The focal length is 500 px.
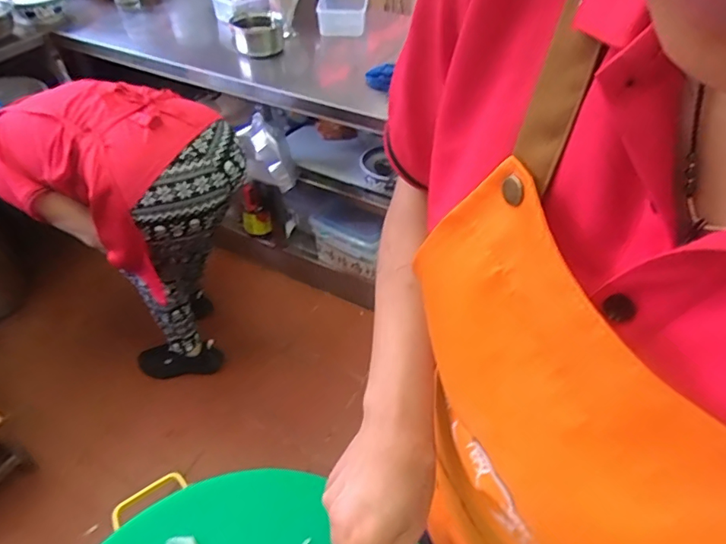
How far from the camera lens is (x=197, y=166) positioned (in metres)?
1.016

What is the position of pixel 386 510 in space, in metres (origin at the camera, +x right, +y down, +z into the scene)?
(0.017, 0.173, 0.369)

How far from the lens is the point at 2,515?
1248mm

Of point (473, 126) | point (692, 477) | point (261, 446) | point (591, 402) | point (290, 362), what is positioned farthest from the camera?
point (290, 362)

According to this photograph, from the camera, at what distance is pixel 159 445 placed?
1.400m

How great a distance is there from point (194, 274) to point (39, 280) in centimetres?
59.4

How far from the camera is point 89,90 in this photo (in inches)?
41.89

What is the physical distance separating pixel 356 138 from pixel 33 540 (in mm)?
1382

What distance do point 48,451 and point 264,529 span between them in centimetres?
115.6

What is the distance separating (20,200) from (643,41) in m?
1.223

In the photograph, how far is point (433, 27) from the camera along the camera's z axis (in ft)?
0.971

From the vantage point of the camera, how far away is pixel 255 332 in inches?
66.69

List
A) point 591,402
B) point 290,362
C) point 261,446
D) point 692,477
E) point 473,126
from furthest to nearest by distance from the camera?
point 290,362, point 261,446, point 473,126, point 591,402, point 692,477

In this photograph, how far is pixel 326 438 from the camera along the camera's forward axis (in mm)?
1469

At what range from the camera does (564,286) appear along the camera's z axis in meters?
0.205

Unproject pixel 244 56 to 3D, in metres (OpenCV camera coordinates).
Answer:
(-0.338, -0.613, 1.420)

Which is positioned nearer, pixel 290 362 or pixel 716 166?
pixel 716 166

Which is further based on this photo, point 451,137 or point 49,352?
point 49,352

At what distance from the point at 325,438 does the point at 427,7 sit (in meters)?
1.342

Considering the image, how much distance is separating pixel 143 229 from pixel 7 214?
0.803 m

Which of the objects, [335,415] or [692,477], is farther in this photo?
[335,415]

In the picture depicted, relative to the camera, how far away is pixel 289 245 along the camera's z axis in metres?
1.777

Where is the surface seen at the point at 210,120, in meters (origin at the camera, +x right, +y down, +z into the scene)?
(-0.331, -0.330, 1.090)
